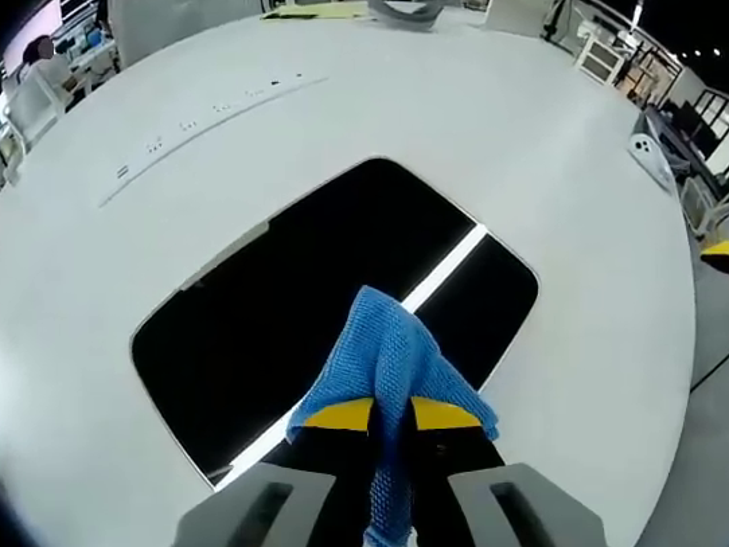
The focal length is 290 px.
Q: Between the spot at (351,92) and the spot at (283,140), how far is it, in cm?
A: They're about 11.6 centimeters apart.
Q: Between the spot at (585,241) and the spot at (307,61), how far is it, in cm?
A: They're about 41.3 centimeters apart.
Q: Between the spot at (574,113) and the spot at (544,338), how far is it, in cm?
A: They're about 47.9 centimeters apart.
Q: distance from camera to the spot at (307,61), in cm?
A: Maybe 31.5 centimeters.
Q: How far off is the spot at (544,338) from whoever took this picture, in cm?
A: Around 16.2 centimeters.
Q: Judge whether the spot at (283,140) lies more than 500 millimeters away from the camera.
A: No.
